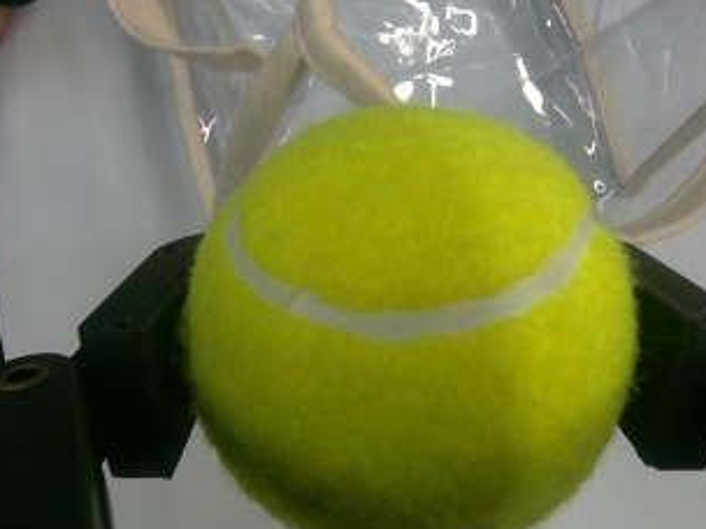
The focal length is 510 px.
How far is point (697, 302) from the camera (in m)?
0.078
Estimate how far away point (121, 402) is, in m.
0.075
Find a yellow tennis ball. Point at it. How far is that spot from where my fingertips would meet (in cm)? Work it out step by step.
Where the fingertips would meet: pixel (394, 314), depth ≈ 11.2 cm
Yellow tennis ball: pixel (412, 314), depth ≈ 6.0 cm
Ahead = object depth − fingertip depth = 6.0 − 11.2 = -5.2 cm
Right of the fingertips ≈ -0.2 cm
Down from the fingertips ≈ -0.4 cm
Total distance = √(ahead² + right² + down²) = √((-5.2)² + (-0.2)² + (-0.4)²) = 5.2 cm
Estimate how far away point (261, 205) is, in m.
0.072
